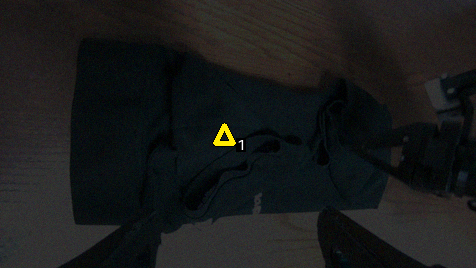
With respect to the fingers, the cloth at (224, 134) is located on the left.
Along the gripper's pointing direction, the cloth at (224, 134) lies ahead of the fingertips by 0.164 metres.
